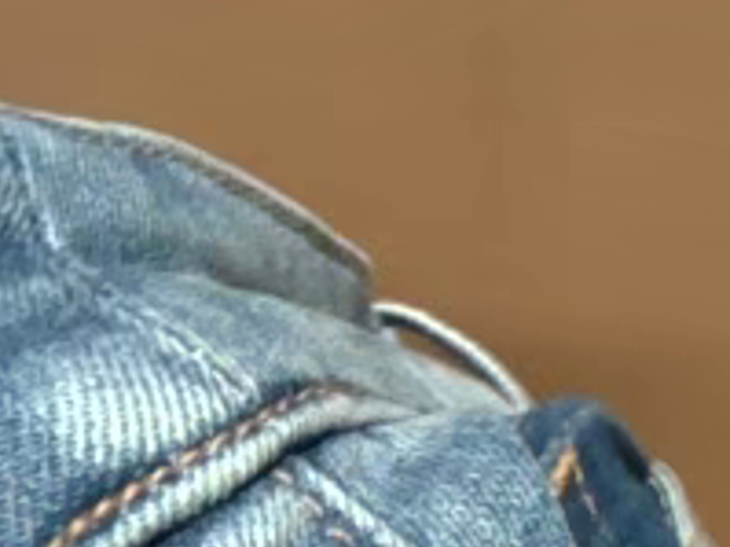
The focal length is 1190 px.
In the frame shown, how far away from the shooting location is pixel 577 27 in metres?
0.278

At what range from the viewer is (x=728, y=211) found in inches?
12.14

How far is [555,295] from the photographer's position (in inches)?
12.92

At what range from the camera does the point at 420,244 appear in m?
0.319

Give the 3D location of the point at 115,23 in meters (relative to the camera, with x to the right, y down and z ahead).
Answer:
(-0.055, -0.056, 0.284)

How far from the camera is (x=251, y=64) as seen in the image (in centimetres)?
28.8

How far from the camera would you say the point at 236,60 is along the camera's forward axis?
288 mm

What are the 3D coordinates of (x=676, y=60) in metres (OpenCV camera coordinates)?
(0.076, -0.052, 0.283)

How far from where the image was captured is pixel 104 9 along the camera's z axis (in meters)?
0.281

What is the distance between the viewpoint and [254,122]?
0.977 feet

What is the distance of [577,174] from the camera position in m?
0.303

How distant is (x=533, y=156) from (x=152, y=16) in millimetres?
96

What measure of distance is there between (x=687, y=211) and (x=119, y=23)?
0.148 metres

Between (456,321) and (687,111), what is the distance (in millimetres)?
89

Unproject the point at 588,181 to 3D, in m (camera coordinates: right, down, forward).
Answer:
(0.058, -0.024, 0.305)
